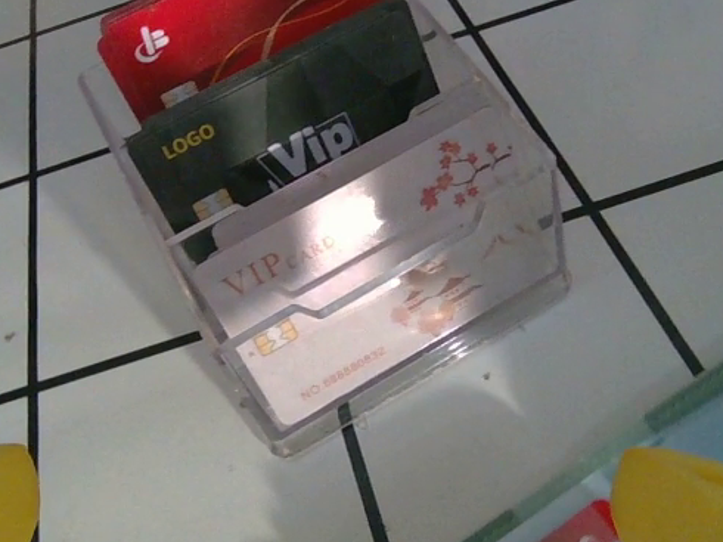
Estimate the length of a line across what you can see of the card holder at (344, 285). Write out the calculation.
Actual size ≈ 10.0 cm
Edge pixels: (175, 269), (507, 105)
Size in the image = sqrt((507 - 175)^2 + (269 - 105)^2) = 370 px
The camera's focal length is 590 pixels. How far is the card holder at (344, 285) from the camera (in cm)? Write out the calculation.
Depth = focal length * actual size / size in the image = 590 * 10.0 / 370 = 15.9 cm
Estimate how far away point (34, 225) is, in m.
0.237
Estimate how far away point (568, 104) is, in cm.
22.0
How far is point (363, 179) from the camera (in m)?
0.153
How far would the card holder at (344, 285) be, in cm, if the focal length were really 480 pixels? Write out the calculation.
Depth = focal length * actual size / size in the image = 480 * 10.0 / 370 = 13.0 cm
